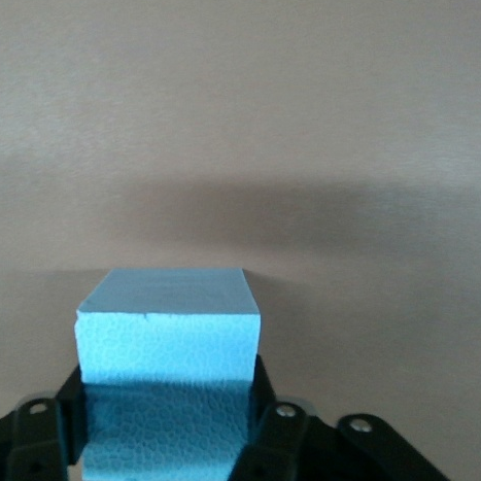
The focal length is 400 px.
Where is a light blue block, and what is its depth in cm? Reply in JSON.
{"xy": [168, 336], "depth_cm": 13.1}
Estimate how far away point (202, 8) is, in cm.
16.5
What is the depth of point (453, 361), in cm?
19.4
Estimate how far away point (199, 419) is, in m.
0.137
